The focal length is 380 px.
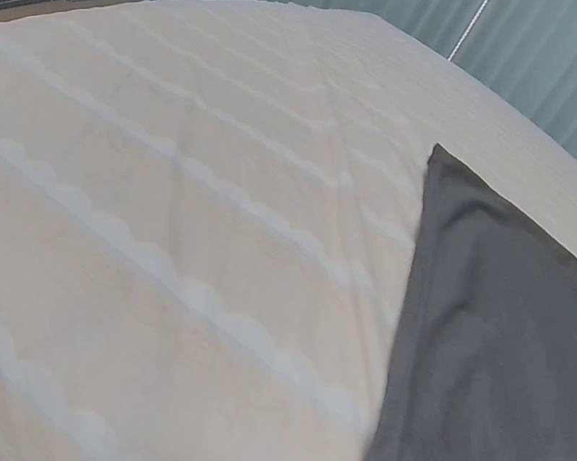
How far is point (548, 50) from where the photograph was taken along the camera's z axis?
1288mm

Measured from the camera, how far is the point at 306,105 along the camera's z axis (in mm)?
379

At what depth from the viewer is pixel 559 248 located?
397mm

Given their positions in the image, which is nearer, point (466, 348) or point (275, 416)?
point (275, 416)

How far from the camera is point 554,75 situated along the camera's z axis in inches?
51.92

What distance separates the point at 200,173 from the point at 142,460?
0.553ft

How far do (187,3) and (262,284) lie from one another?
489 millimetres

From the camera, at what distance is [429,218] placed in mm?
300

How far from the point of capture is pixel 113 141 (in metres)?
0.226

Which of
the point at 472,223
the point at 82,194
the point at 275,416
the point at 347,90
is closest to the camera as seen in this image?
the point at 275,416

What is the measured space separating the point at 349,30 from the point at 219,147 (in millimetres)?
693

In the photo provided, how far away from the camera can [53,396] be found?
0.398 ft

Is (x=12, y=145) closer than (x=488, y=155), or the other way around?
(x=12, y=145)

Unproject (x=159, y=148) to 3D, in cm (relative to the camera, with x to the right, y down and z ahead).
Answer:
(-8.3, -5.5, 23.9)

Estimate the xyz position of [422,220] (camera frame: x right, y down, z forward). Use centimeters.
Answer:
(10.8, -1.0, 29.7)

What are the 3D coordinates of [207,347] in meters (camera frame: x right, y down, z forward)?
(-0.035, 0.050, 0.154)

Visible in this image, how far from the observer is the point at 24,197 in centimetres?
17.0

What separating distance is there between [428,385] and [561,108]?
1.705m

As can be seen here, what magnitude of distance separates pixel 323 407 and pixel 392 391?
0.132 ft

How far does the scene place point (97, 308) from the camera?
5.80 inches

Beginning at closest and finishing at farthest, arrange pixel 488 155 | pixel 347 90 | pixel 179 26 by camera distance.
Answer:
pixel 179 26 < pixel 347 90 < pixel 488 155

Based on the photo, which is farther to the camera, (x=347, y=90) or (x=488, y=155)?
(x=488, y=155)

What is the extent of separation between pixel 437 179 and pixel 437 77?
1.984ft
